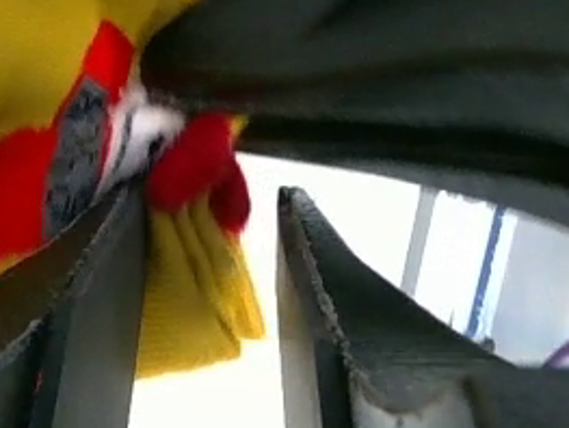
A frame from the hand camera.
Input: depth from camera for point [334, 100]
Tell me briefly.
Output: Maybe 12.5 cm.
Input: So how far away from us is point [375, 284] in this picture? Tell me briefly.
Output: Looks like 10.1 cm.
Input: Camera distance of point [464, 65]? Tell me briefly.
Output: 10.7 cm or so.
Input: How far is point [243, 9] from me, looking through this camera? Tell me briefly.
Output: Maybe 13.9 cm.
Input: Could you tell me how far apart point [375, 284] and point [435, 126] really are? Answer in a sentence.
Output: My estimate is 3.0 cm.
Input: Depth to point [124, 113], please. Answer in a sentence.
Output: The camera is 14.8 cm from point [124, 113].
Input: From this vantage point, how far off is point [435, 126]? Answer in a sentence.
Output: The camera is 12.0 cm from point [435, 126].
